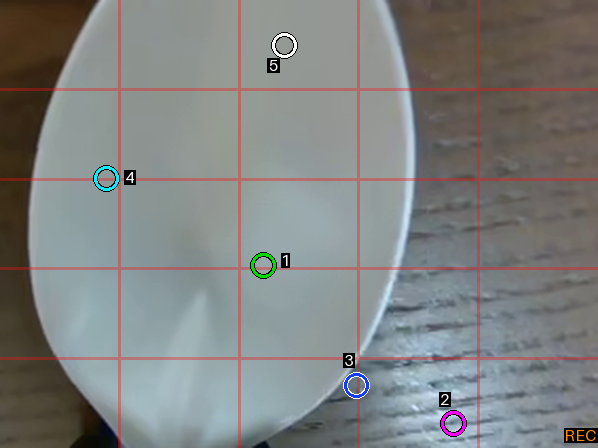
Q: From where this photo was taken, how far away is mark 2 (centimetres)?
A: Approx. 9.9 centimeters
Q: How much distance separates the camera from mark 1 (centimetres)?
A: Approx. 8.2 centimeters
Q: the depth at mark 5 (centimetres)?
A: Approx. 7.4 centimeters
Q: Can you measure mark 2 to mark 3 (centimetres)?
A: Approx. 1.5 centimeters
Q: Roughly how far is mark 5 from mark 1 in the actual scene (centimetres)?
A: Approx. 2.5 centimeters
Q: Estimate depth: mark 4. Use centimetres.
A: Approx. 7.5 centimeters
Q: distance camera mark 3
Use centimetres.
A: Approx. 9.4 centimeters
